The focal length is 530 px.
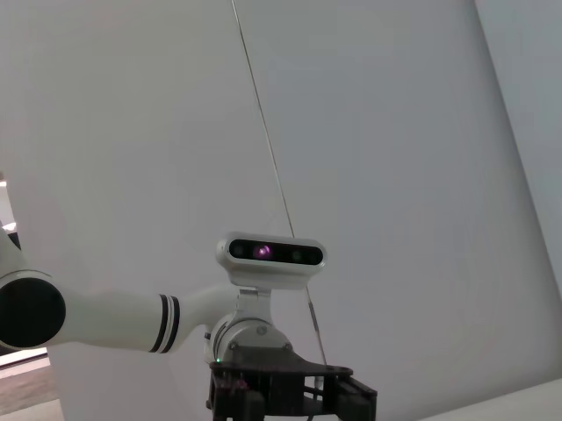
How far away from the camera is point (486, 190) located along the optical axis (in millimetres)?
882

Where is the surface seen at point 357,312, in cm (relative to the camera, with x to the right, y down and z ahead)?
(11.6, 16.6, 87.5)

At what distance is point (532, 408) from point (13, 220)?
0.871 meters

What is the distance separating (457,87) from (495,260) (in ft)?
0.958

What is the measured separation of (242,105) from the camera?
852 millimetres

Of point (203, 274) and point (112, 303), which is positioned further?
point (203, 274)

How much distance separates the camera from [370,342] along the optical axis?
2.877ft

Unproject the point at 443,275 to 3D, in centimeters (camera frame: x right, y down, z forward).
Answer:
(25.8, 10.6, 88.3)

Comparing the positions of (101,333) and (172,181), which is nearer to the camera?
(101,333)

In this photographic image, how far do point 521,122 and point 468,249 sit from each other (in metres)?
0.218

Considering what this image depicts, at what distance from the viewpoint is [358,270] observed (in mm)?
874

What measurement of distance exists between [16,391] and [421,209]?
6.039ft

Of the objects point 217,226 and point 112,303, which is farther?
point 217,226

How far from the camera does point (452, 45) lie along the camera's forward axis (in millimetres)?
872

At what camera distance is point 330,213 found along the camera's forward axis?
869mm

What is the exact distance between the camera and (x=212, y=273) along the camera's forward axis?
853 mm

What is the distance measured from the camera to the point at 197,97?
84.7 cm

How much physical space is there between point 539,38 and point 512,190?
24.3cm

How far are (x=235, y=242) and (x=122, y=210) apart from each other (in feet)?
1.393

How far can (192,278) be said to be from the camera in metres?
0.850

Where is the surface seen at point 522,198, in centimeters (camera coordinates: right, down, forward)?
(38.7, -2.2, 88.4)
